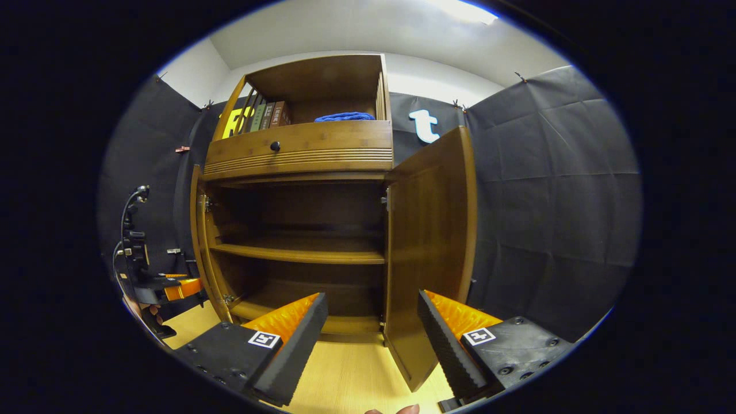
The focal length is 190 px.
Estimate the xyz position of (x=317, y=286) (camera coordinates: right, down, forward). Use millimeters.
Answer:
(-248, 404, 792)

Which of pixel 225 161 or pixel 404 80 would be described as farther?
pixel 404 80

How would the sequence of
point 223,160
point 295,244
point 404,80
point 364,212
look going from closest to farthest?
1. point 223,160
2. point 295,244
3. point 364,212
4. point 404,80

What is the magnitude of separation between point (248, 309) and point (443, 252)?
67.8 centimetres

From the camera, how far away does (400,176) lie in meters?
0.326

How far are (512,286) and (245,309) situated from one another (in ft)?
3.798

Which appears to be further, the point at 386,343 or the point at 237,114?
the point at 237,114

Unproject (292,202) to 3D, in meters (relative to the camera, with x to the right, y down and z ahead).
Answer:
(-0.333, -0.043, 0.745)

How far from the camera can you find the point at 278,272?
767mm

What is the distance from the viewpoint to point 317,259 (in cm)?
43.5

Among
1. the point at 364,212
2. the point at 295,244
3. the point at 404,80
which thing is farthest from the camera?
the point at 404,80

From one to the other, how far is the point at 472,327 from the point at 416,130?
1.163 meters

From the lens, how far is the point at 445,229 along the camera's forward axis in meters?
0.181

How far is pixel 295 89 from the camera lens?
61.1 centimetres

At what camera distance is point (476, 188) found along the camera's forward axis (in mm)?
141

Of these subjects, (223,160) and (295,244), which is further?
(295,244)

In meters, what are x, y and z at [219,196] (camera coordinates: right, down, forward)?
(-0.487, -0.054, 0.451)

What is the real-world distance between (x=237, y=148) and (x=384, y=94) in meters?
0.455

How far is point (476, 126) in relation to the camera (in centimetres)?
98.5

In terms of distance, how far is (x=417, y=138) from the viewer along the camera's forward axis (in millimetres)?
1014

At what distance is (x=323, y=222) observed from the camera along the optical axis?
2.508 ft

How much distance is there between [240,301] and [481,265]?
1.211 meters

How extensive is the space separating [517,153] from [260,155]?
3.525ft
